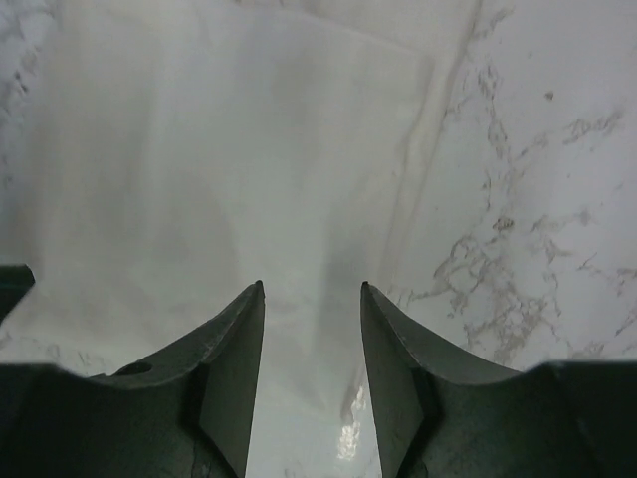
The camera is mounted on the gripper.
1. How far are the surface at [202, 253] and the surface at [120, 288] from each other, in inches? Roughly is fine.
2 inches
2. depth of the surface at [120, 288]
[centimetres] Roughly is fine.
24 centimetres
